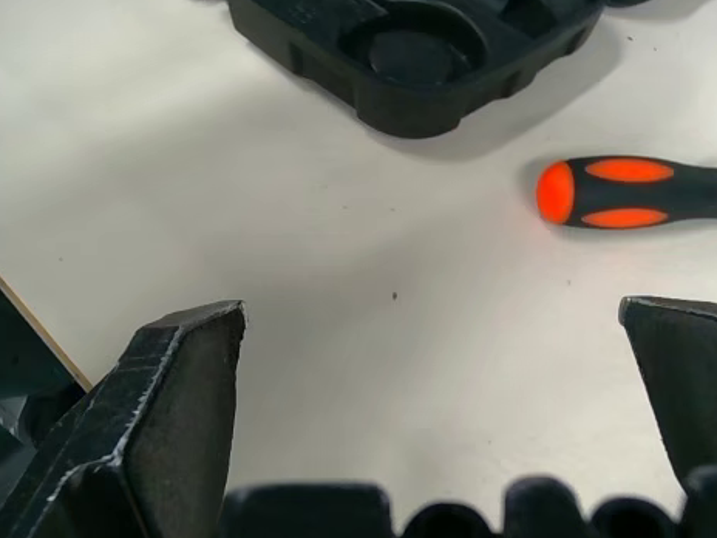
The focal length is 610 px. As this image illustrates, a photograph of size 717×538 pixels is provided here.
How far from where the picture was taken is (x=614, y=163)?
215 mm

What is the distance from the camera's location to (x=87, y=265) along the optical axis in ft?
0.659

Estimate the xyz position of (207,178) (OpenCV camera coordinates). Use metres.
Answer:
(-0.053, -0.032, 0.224)

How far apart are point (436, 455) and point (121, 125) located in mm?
166

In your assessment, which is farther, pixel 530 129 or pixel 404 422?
pixel 530 129

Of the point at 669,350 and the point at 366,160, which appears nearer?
the point at 669,350

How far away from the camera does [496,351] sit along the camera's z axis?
19.3 cm

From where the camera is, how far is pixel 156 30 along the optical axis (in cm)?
26.7

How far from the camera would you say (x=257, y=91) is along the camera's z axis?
0.251 meters

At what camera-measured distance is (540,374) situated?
189mm

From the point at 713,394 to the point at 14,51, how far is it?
0.274 m

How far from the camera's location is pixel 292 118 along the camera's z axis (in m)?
0.244

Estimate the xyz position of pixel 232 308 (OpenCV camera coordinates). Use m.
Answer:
(-0.021, 0.007, 0.105)

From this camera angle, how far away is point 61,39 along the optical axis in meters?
0.260

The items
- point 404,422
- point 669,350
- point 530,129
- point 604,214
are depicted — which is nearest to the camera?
point 669,350

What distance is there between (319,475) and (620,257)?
0.132m

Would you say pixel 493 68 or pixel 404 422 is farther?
pixel 493 68

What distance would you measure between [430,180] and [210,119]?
8.7 centimetres

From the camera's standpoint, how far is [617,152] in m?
0.245

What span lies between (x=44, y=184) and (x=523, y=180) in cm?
17.2

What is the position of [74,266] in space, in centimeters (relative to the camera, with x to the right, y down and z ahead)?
(-9.0, -0.1, 20.0)

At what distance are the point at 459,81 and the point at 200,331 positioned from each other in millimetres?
171

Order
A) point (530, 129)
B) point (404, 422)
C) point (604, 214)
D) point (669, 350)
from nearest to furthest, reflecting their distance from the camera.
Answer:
point (669, 350)
point (404, 422)
point (604, 214)
point (530, 129)
